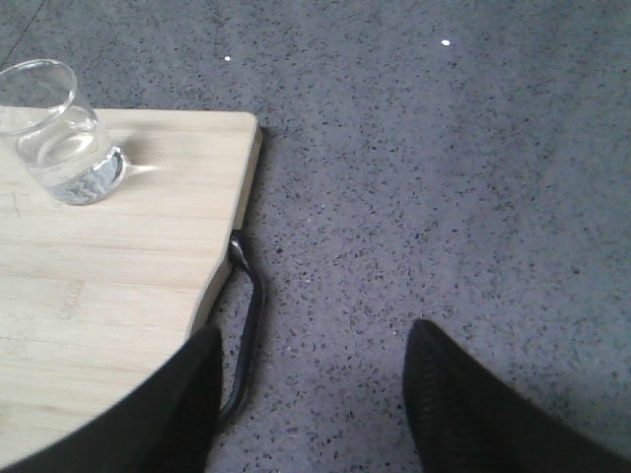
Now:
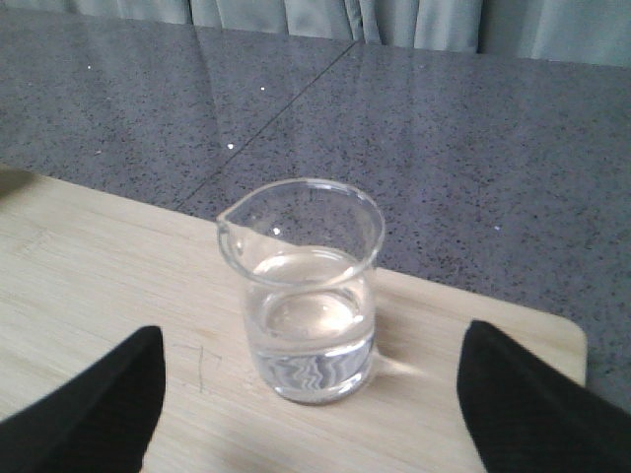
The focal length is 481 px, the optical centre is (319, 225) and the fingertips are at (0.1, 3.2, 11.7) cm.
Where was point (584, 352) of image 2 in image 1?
[253, 129]
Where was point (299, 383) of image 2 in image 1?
[77, 192]
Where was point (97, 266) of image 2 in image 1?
out of view
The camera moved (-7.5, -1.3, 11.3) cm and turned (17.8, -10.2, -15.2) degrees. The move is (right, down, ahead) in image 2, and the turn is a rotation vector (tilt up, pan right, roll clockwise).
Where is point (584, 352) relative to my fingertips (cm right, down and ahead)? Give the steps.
In image 1: (253, 129)
Lens distortion: small
Without the rotation = (253, 129) rotated by (-17.8, 10.2, 15.2) degrees = (346, 276)
Shift in x = 346 - 584 = -238 px
Pixels from centre = 346 - 319 = 27 px
Depth = (focal length · move right - pixels from centre · move ahead) / shift = (481 · (-7.5) - 27 · 11.3) / (-238) = (-3607.5 - 305.1) / (-238) = -3912.6 / (-238) = 16.4 cm
Right of the camera = (x - centre x) · depth / focal length = (584 - 319) · 16.4 / 481 = 9.0 cm
Down from the camera = (y - centre y) · depth / focal length = (352 - 225) · 16.4 / 481 = 4.3 cm
Offset = (right, down, depth) - fingertips = (9.0, 4.3, 16.4) - (0.1, 3.2, 11.7) = (8.9, 1.1, 4.7) cm
Is that point where the fingertips would close? no
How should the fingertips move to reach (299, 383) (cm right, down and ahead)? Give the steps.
In image 1: (77, 192)
Lens distortion: small
Without the rotation = (77, 192) rotated by (-17.8, 10.2, 15.2) degrees = (171, 291)
Shift in x = 171 - 299 = -128 px
Pixels from centre = 171 - 319 = -148 px
Depth = (focal length · move right - pixels from centre · move ahead) / shift = (481 · (-7.5) - (-148) · 11.3) / (-128) = (-3607.5 - (-1672.4)) / (-128) = -1935.1 / (-128) = 15.1 cm
Right of the camera = (x - centre x) · depth / focal length = (299 - 319) · 15.1 / 481 = -0.6 cm
Down from the camera = (y - centre y) · depth / focal length = (383 - 225) · 15.1 / 481 = 5.0 cm
Offset = (right, down, depth) - fingertips = (-0.6, 5.0, 15.1) - (0.1, 3.2, 11.7) = (-0.7, 1.8, 3.4) cm
Is that point where the fingertips would close? no
